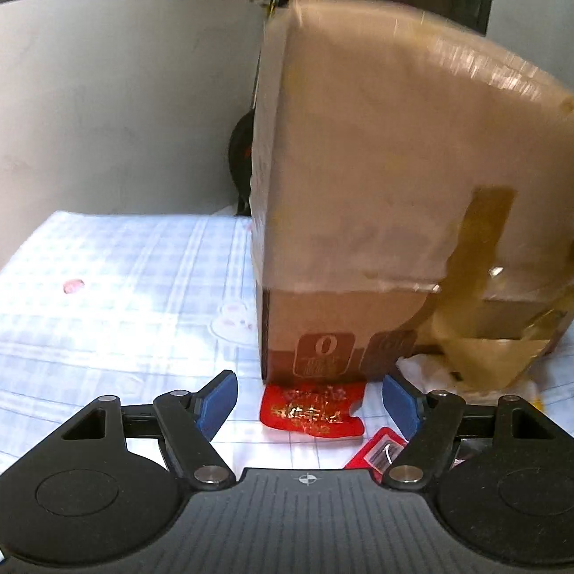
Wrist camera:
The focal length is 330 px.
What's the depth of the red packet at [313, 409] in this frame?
20.5 cm
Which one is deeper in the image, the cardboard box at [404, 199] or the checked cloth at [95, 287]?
The checked cloth
